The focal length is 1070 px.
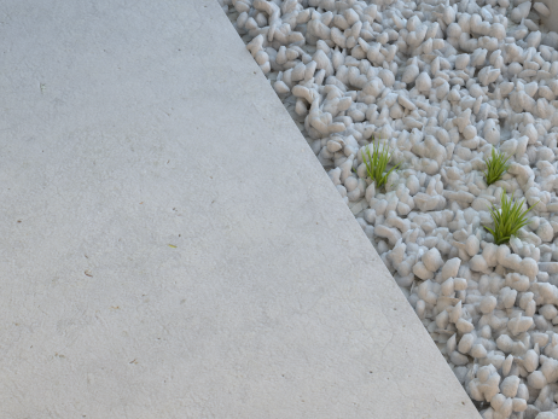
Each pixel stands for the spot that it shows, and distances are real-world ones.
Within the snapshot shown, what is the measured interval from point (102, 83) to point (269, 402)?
2.83ft

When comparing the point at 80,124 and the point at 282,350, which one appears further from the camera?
the point at 80,124

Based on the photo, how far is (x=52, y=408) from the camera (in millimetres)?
1922

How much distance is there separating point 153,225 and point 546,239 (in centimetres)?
80

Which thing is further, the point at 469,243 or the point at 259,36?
the point at 259,36

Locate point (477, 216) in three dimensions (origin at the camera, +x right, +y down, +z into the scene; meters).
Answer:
(0.41, 0.01, 2.20)

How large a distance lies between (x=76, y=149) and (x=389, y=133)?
0.66m

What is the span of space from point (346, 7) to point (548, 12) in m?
0.48

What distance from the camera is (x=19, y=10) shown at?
8.35 ft

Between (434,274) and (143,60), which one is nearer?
(434,274)

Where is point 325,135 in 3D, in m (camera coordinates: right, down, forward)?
(0.10, -0.16, 2.37)

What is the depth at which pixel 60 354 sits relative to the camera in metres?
1.99

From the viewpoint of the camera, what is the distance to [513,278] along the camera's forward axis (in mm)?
2070

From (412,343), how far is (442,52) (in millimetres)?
821

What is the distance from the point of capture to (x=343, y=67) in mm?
2463

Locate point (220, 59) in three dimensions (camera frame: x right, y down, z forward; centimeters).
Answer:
(-13, -33, 245)

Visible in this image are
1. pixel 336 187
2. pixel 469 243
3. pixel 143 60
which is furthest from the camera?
pixel 143 60

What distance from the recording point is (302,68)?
2.42 m

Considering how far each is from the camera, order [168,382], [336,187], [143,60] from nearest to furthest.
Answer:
[168,382], [336,187], [143,60]

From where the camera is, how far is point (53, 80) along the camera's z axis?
2414 millimetres

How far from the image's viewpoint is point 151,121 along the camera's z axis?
234 cm

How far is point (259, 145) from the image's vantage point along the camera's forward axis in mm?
2301

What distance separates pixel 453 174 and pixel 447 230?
0.15m
